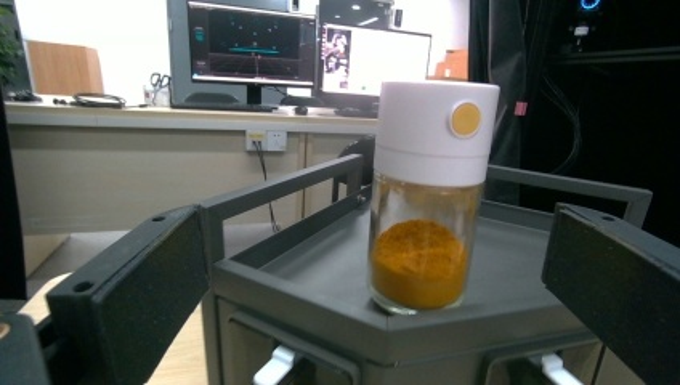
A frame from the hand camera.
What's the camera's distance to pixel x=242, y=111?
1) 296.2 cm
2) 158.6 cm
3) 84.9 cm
2
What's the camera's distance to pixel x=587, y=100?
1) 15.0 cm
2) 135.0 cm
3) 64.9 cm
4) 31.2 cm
2
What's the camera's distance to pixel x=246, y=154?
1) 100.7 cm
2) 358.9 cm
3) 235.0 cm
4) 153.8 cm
4
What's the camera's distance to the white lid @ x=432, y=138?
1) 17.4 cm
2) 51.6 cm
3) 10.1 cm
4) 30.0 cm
1
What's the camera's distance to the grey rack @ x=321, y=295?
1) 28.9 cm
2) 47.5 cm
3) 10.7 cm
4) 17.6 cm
4
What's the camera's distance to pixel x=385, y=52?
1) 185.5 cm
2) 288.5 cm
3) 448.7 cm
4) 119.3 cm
1
